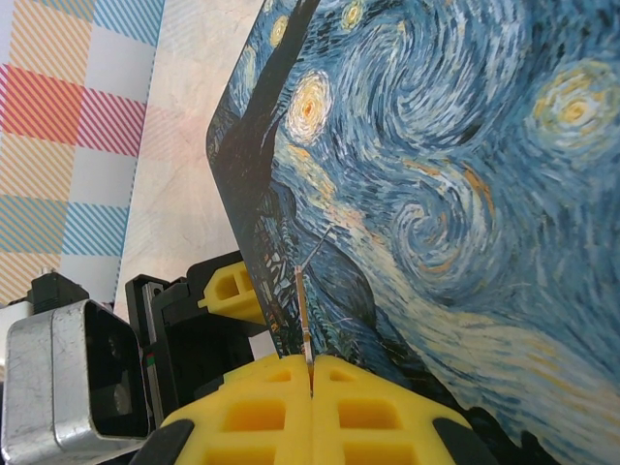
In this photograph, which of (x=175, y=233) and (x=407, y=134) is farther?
(x=175, y=233)

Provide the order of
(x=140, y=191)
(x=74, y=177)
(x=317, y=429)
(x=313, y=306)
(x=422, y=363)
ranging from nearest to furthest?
(x=317, y=429) < (x=422, y=363) < (x=313, y=306) < (x=140, y=191) < (x=74, y=177)

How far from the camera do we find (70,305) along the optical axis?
0.12 meters

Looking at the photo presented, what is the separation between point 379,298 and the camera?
0.09 m

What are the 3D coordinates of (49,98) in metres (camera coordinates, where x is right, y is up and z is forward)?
(-0.362, 0.192, 0.533)

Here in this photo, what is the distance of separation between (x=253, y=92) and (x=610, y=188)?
0.406 feet

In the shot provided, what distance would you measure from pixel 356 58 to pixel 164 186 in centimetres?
40.2

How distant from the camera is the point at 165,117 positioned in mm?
478

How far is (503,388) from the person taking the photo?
0.227ft

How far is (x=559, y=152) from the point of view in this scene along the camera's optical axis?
0.211 ft

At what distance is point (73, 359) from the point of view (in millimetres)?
106

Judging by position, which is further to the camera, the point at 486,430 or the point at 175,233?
the point at 175,233

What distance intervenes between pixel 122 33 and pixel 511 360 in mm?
663

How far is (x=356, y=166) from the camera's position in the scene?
10.1cm

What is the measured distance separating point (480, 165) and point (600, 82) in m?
0.02

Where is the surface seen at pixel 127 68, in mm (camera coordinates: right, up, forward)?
(-272, 253, 577)

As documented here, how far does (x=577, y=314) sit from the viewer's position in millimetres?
61
